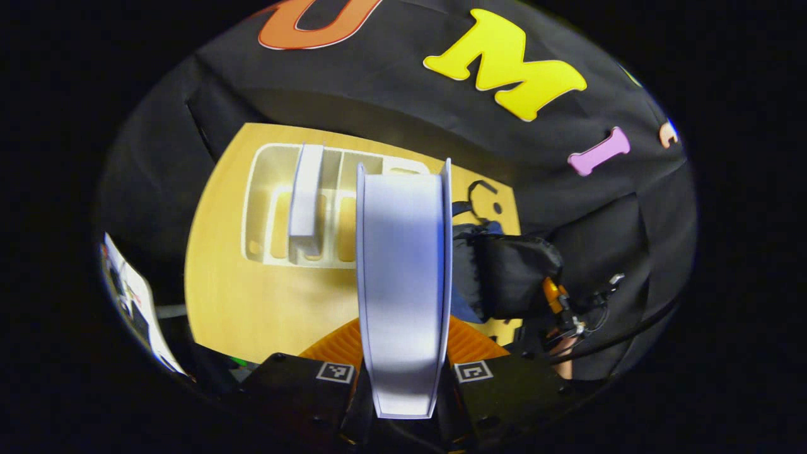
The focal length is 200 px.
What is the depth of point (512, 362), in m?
0.061
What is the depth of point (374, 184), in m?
0.092
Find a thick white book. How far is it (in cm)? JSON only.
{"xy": [403, 277], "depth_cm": 8.9}
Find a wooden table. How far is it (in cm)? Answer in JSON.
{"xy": [251, 308], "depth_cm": 33.5}
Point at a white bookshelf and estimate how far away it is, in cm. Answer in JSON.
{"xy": [277, 208], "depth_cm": 42.3}
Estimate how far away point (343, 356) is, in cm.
8.0
